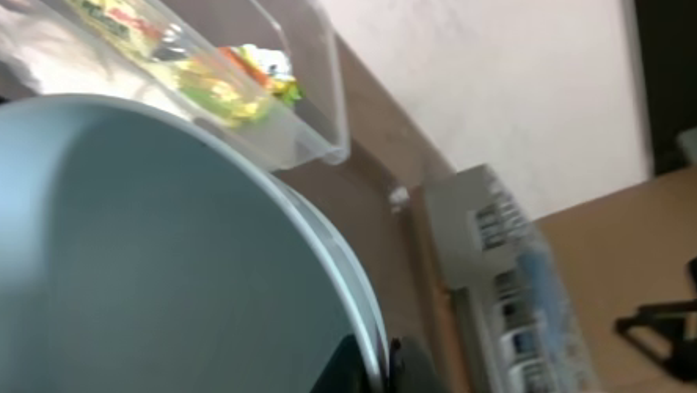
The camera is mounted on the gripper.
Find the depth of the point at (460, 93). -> 801 mm
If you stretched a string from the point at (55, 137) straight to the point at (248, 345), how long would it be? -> 65 mm
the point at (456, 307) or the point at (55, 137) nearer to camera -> The point at (55, 137)
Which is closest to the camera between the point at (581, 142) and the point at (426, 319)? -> The point at (426, 319)
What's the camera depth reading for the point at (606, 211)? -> 1161 mm
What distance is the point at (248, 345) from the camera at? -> 130 mm
